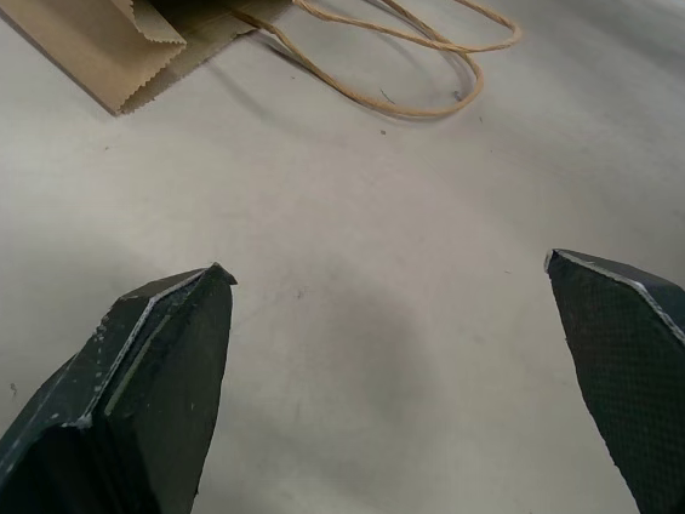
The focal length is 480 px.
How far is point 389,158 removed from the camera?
17.6cm

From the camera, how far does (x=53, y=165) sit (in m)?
0.134

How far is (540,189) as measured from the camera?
19.1 centimetres

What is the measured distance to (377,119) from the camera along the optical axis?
0.186m

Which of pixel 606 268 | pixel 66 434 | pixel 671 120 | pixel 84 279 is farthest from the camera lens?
pixel 671 120

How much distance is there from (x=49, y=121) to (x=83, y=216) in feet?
0.121

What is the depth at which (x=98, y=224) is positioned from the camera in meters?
0.128

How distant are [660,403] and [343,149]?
0.128 metres

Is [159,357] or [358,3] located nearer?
[159,357]

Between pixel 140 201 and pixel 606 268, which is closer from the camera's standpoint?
pixel 606 268

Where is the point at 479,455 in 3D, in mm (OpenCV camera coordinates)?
(36, 52, 125)

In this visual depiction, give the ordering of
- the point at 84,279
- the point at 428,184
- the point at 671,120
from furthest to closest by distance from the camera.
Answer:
the point at 671,120
the point at 428,184
the point at 84,279

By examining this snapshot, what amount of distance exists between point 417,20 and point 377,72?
5.3 centimetres

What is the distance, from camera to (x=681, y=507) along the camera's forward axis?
0.206 feet

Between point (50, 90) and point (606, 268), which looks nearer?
point (606, 268)

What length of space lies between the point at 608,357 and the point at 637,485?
19 millimetres

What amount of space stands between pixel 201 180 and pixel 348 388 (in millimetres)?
76

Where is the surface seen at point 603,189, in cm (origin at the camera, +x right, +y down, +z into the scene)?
(11.1, -2.9, 20.2)

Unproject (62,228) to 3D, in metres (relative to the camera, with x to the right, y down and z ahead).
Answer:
(-0.074, -0.008, 0.125)

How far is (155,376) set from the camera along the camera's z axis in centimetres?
6.3

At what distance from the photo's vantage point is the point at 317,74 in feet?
0.621

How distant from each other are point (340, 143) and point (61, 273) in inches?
3.91

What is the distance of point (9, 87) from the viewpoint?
14.3cm
